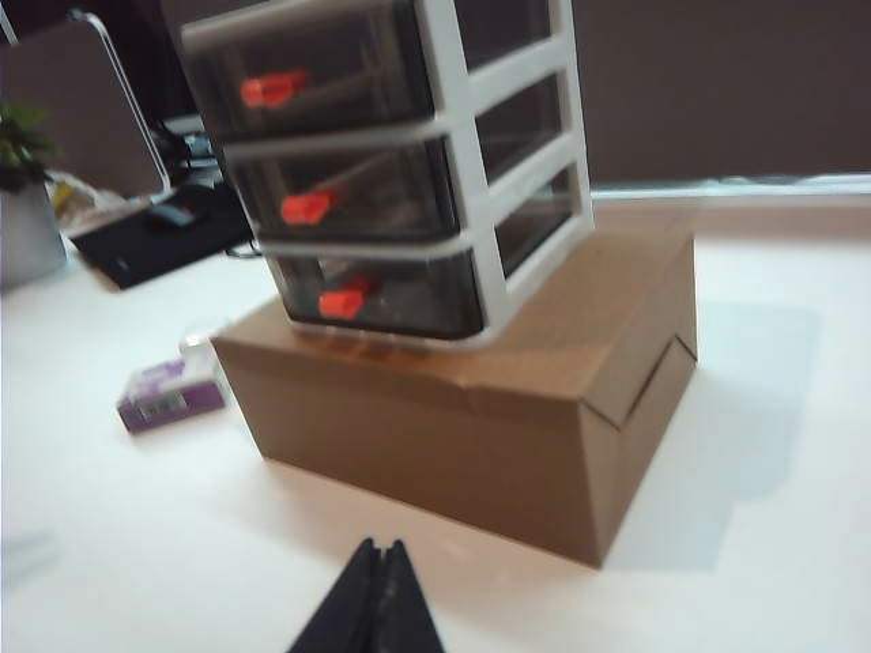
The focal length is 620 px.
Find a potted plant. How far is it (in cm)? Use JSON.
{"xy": [31, 248], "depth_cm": 92.6}
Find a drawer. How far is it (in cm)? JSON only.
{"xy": [413, 298], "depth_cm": 29.5}
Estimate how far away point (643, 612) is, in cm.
25.6
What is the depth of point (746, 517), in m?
0.287
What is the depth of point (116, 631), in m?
0.309
